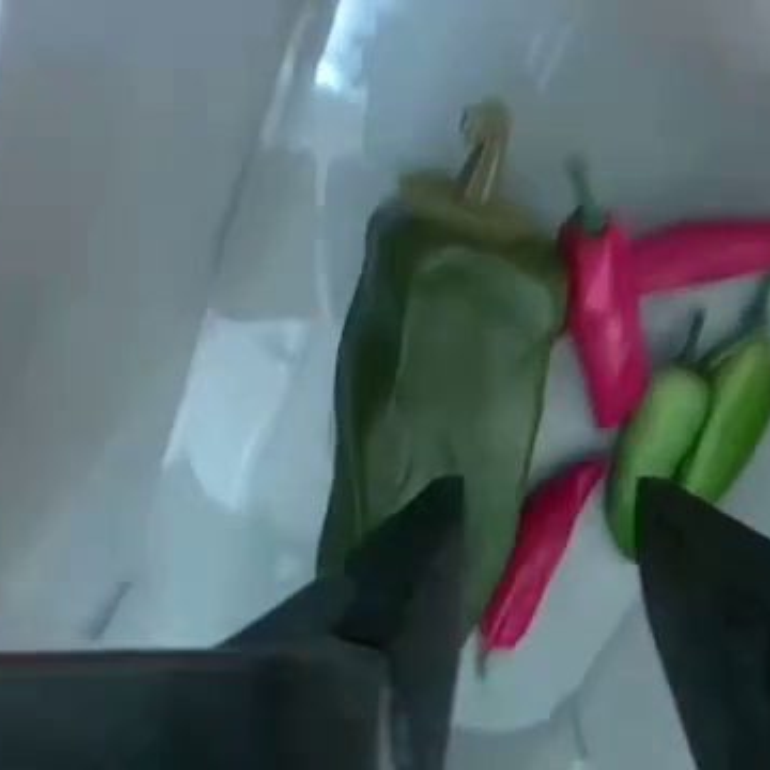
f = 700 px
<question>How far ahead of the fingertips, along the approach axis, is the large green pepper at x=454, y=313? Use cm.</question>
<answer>2.1 cm.</answer>
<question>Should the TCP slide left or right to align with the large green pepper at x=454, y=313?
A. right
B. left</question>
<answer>B. left</answer>
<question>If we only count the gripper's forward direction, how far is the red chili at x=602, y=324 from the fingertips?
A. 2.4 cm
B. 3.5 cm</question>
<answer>B. 3.5 cm</answer>
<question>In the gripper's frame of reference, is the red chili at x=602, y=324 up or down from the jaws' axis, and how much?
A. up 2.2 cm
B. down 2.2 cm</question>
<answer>A. up 2.2 cm</answer>
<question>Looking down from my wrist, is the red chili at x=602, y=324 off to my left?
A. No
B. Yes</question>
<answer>A. No</answer>
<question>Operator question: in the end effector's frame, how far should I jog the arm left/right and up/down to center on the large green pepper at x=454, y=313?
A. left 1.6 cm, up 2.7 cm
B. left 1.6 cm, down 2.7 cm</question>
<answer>A. left 1.6 cm, up 2.7 cm</answer>
